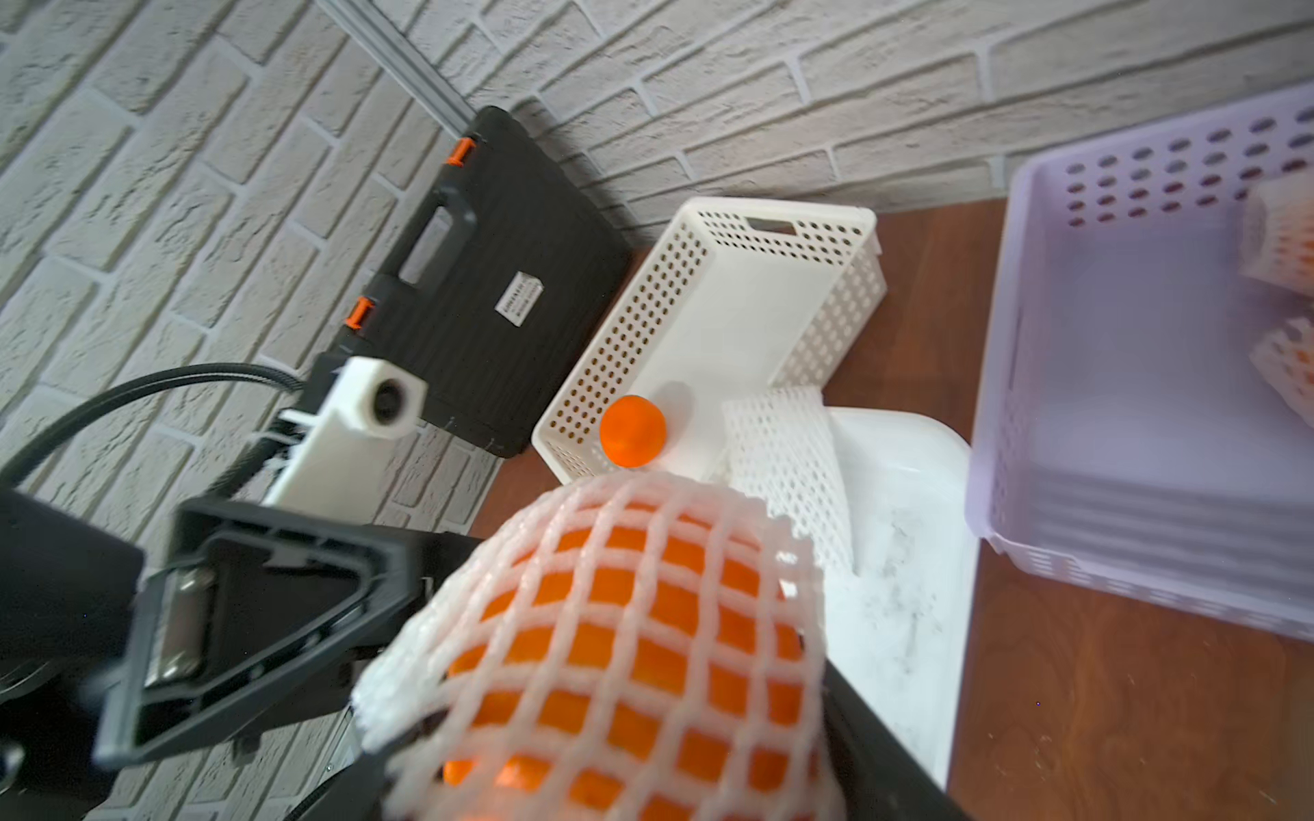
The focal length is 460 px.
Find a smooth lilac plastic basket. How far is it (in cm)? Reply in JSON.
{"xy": [1143, 480], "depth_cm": 26.4}
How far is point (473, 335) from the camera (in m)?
0.616
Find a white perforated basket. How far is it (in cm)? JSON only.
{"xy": [741, 312], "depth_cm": 53.0}
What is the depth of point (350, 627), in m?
0.138
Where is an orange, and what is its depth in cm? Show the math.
Location: (632, 432)
Edges: (599, 431), (666, 431)
Size in pixels = 666 - 599 = 67 px
True size: about 7.3 cm
Distance from the camera = focal length * true size / size in pixels = 460 * 7.3 / 67 = 50.1 cm
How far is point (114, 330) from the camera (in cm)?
49.6
